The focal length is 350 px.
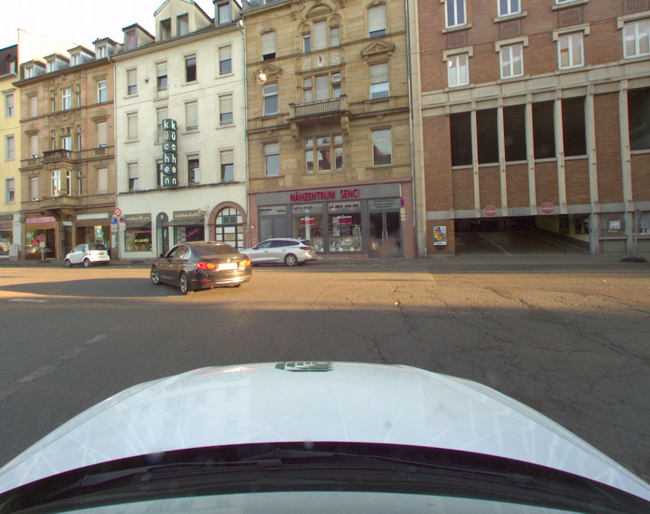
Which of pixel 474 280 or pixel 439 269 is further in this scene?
pixel 439 269

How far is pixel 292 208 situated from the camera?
73.6 feet

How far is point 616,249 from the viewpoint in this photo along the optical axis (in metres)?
18.3

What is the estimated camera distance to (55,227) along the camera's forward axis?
28125mm

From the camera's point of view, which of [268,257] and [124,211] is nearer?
[268,257]

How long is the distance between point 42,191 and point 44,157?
334 cm

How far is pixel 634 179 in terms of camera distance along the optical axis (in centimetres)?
1791

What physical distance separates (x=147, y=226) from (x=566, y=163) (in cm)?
2886

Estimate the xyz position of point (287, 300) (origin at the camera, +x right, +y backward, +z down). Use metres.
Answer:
(-0.88, -7.98, 0.97)

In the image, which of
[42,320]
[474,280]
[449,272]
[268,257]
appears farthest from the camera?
[268,257]

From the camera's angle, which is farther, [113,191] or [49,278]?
[113,191]

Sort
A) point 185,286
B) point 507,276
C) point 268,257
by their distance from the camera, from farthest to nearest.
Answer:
1. point 268,257
2. point 507,276
3. point 185,286

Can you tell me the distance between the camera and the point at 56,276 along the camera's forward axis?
15.2 metres

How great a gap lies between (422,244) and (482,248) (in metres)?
4.47

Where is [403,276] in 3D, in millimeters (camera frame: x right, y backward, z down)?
(2441, -11478, 596)

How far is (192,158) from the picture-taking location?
24412 mm

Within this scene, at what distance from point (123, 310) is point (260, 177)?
54.1 ft

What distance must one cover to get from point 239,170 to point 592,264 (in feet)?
63.9

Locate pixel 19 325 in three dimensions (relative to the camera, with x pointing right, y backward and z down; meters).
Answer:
(-6.05, -6.60, 1.35)

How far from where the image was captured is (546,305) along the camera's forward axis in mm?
6891

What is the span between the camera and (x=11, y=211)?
2970cm

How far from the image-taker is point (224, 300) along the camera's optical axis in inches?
331

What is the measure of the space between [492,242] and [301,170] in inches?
535
